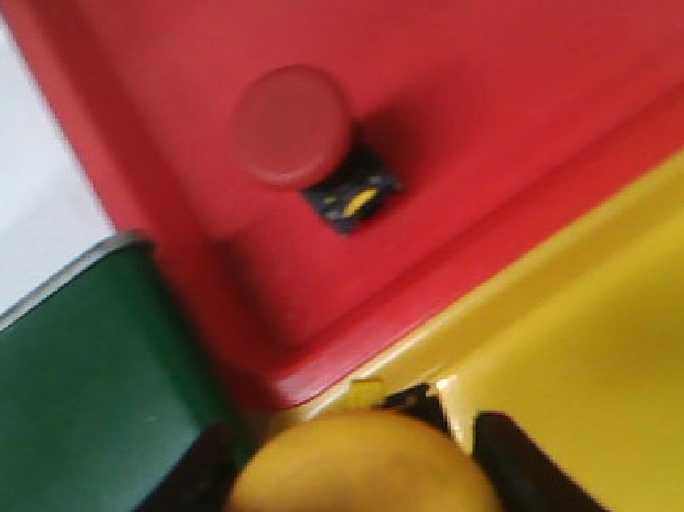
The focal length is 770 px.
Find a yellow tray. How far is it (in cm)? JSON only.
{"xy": [670, 346], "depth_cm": 26.7}
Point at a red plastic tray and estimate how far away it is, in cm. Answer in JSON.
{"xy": [527, 58], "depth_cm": 29.3}
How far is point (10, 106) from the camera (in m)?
0.347
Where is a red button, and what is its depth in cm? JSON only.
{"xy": [293, 129], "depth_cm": 23.0}
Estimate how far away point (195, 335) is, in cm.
24.7
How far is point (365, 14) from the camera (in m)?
0.313
